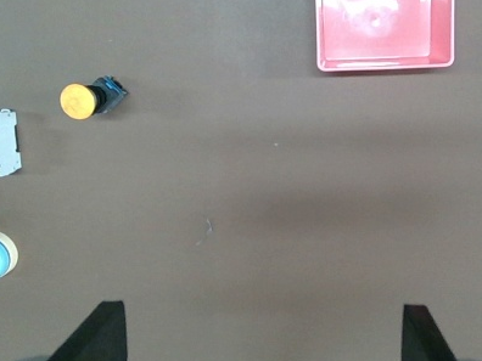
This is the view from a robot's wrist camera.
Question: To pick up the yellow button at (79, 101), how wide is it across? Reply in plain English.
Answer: The physical width of the yellow button at (79, 101) comes out to 41 mm.

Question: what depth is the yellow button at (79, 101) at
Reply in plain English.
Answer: From the lens, the yellow button at (79, 101) is about 505 mm away.

